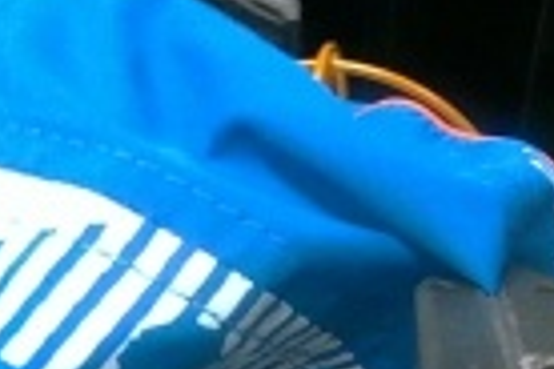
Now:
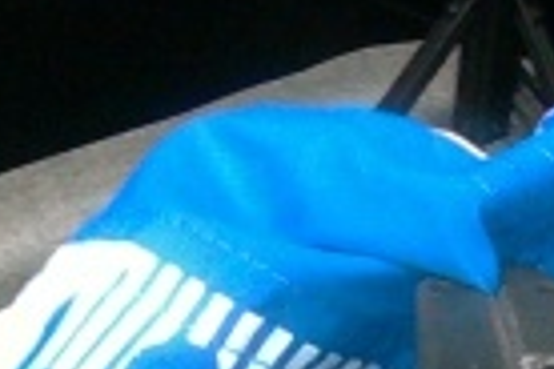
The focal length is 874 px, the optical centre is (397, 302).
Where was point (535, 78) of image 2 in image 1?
hidden
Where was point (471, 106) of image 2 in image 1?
hidden
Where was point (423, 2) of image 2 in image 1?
hidden
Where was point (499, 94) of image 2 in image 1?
hidden
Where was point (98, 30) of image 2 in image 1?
hidden
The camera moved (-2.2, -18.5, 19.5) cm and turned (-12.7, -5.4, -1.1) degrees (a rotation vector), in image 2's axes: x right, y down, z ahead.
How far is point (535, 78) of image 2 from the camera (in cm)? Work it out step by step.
Same point in image 1: hidden, so can't triangulate
Estimated depth ≈ 150.5 cm
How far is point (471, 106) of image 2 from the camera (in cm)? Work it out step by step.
Same point in image 1: hidden, so can't triangulate
Estimated depth ≈ 157.3 cm
